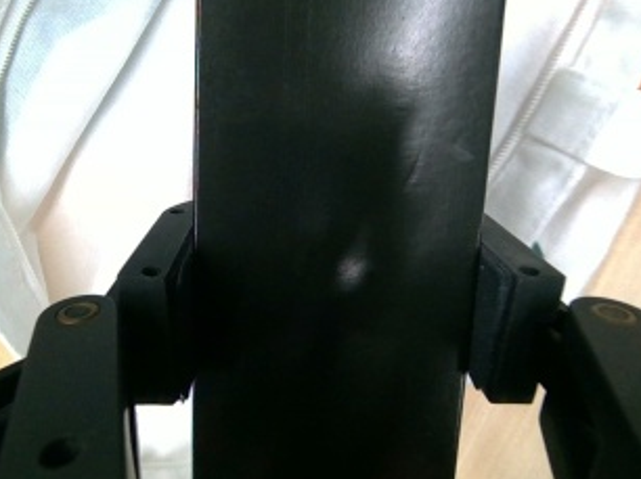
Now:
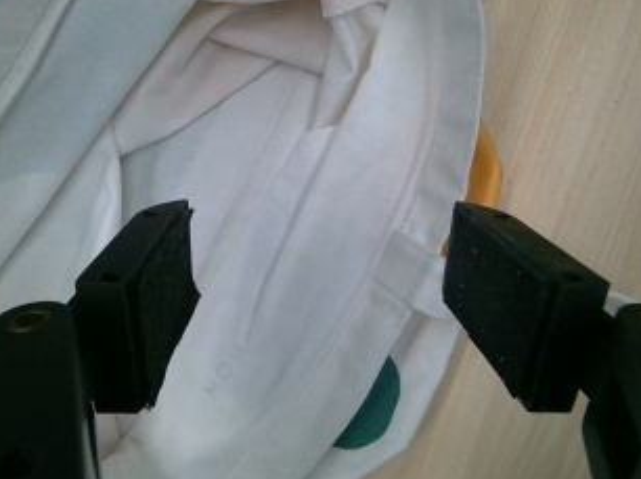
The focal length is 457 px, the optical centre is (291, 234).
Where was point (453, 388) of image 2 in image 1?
[602, 276]
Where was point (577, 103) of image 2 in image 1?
out of view
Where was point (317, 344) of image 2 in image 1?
hidden
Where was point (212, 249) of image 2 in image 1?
hidden
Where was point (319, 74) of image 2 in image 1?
out of view
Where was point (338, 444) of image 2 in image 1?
hidden
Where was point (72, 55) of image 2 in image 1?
out of view
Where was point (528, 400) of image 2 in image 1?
on the gripper
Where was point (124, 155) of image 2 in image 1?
hidden
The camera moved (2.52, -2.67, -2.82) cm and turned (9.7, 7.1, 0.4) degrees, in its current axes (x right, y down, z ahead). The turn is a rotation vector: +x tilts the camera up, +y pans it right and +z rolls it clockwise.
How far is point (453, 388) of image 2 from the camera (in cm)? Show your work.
Match in image 1: (602, 276)
Lens distortion: small
Corrected for the turn = (602, 276) rotated by (-9.7, -7.1, -0.4) degrees = (533, 348)
Disparity in x = 533 - 453 = 80 px
Pixels from centre = 533 - 291 = 242 px
Depth = (focal length * move right - pixels from centre * move ahead) / disparity = (457 * 2.52 - 242 * (-2.82)) / 80 = (1151.64 - (-682.44)) / 80 = 1834.08 / 80 = 22.9 cm
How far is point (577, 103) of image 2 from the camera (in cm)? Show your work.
Match in image 1: out of view, so can't triangulate
Estimated depth ~ 22.0 cm
